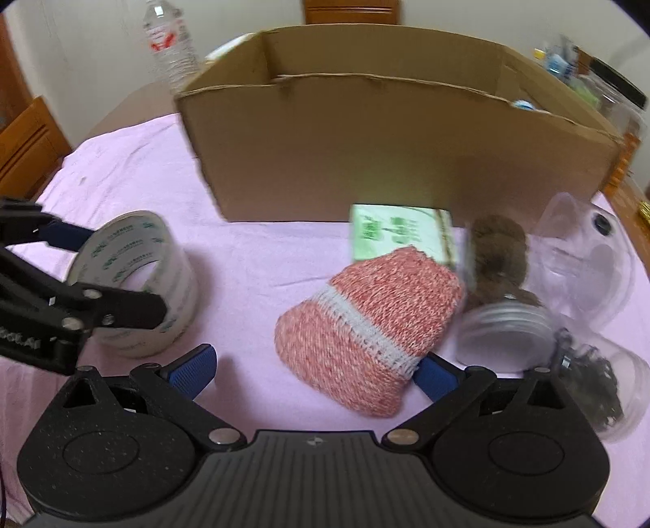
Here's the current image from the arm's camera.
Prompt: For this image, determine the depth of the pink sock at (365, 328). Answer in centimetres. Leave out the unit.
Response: 13

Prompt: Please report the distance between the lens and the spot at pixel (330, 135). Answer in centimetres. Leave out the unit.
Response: 15

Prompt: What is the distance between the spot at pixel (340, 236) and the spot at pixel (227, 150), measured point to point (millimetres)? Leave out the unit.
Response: 92

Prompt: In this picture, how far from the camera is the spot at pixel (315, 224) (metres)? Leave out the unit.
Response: 0.21

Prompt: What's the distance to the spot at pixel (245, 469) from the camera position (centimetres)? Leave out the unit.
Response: 5

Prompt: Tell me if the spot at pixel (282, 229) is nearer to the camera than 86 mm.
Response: No

